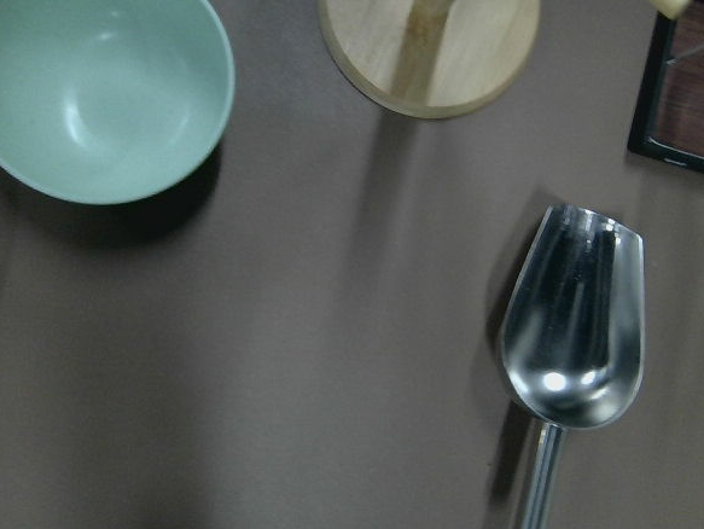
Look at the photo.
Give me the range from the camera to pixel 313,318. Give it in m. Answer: 0.360
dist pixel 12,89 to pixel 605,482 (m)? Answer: 0.448
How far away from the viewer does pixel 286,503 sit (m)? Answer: 0.358
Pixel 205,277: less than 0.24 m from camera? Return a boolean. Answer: false
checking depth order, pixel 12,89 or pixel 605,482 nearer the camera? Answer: pixel 12,89
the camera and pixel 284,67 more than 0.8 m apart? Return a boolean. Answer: false
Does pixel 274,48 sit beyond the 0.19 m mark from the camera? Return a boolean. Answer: true
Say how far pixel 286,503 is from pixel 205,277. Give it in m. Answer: 0.153
